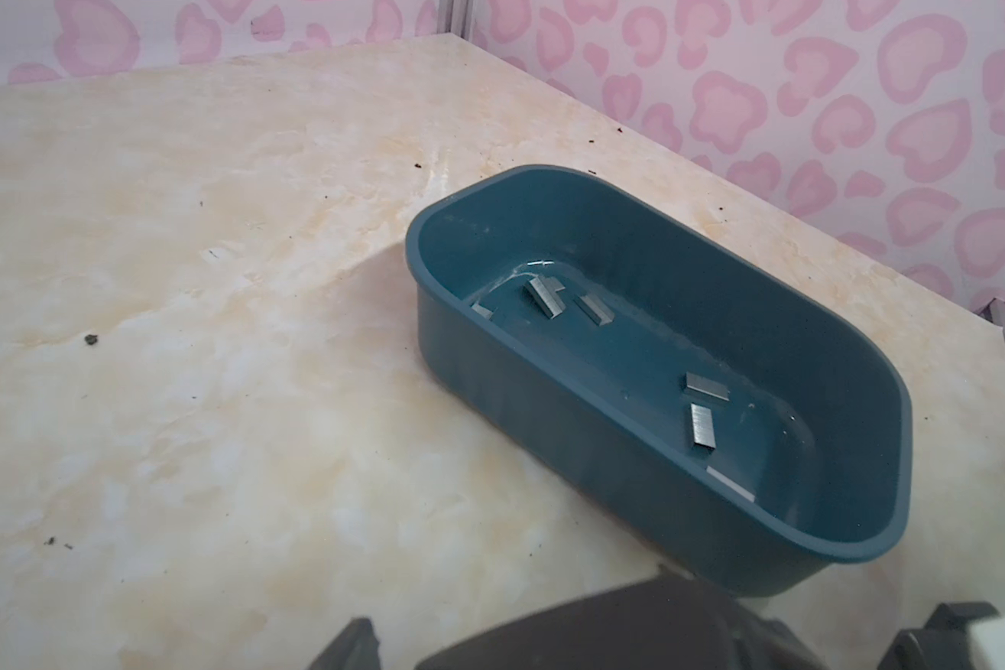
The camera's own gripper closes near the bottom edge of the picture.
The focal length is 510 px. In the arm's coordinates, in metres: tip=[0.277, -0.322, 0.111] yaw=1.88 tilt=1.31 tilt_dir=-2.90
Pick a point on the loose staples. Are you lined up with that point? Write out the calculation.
Loose staples: at (700, 427)
Going straight down, the gripper lands at: (557, 651)
Gap right in the picture ≈ 0.108 m
Gap up in the picture ≈ 0.151 m
Picture right, in the arm's axes = (cos(yaw), sin(yaw)) = (cos(1.88), sin(1.88)) = (-0.304, 0.953)
Picture up, in the arm's axes = (-sin(yaw), cos(yaw)) = (-0.953, -0.304)
Move = gap right · picture right + gap up · picture up = 0.108 · (-0.304, 0.953) + 0.151 · (-0.953, -0.304) = (-0.177, 0.057) m
Goal = tip + move = (0.277, -0.322) + (-0.177, 0.057) = (0.100, -0.265) m
Length of the move = √((-0.177)² + 0.057²) = 0.186 m
Lined up (within 0.02 m)? 0.186 ≥ 0.02, so no
